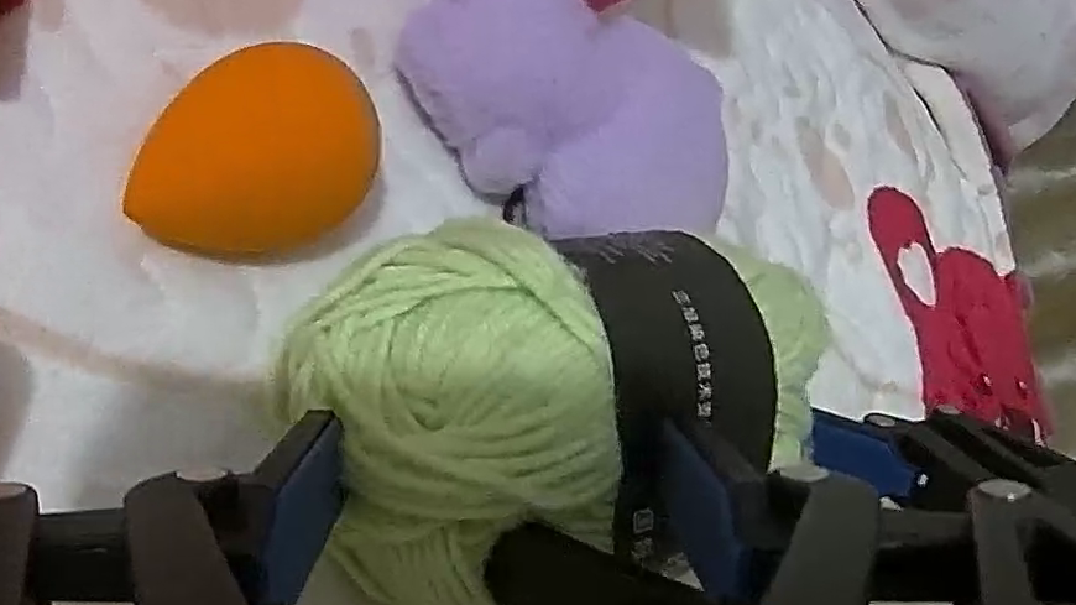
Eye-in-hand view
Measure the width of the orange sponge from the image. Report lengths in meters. Around 0.041 meters.
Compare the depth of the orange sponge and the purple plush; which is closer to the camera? The orange sponge.
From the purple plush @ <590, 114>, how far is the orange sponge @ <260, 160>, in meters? Around 0.089 meters.
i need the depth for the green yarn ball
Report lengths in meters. Around 0.147 meters.
